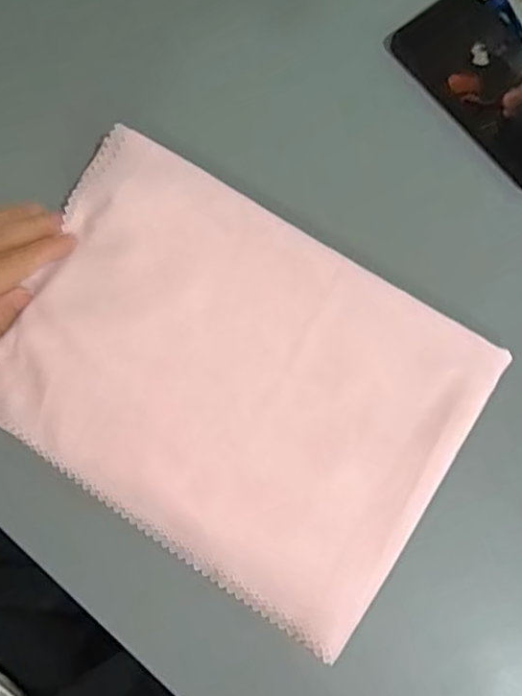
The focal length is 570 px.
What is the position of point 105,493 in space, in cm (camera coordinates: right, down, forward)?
(-10.2, 9.5, 35.1)

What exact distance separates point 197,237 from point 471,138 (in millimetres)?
224

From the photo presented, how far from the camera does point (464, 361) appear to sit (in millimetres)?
377

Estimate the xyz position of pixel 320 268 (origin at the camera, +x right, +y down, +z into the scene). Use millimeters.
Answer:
(37, -50, 382)

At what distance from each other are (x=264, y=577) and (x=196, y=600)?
6.6 cm

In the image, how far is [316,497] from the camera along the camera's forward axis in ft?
1.161

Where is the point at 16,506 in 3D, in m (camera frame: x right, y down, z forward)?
(-0.174, 0.113, 0.381)

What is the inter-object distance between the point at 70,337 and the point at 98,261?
5.6 centimetres

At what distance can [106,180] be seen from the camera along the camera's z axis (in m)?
0.395

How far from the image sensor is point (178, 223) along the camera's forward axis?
15.22 inches

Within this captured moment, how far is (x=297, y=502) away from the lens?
354 mm

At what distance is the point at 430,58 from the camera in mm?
462

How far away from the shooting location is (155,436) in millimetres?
362

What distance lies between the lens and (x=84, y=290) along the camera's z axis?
378 mm

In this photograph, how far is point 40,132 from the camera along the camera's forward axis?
24.45 inches
